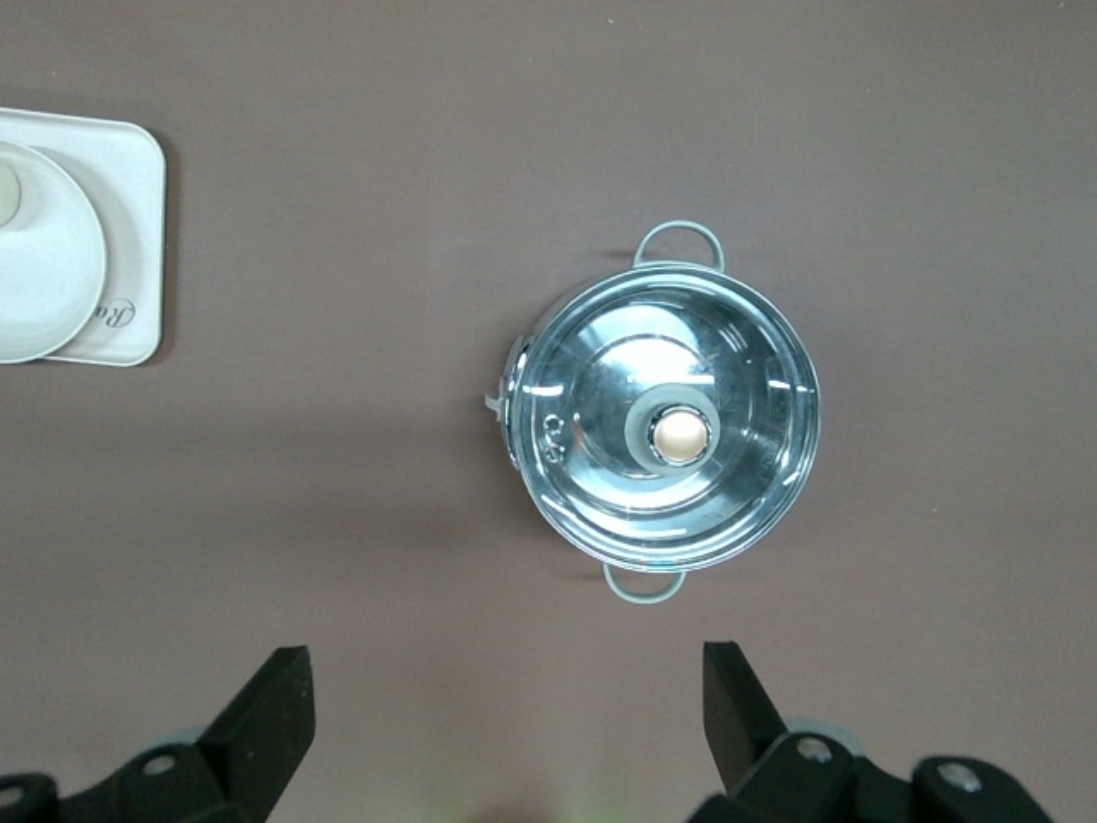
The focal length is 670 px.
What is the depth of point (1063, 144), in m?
0.620
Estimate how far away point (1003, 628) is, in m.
0.689
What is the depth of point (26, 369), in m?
0.628
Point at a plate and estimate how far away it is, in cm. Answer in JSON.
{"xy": [43, 264], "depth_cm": 61.1}
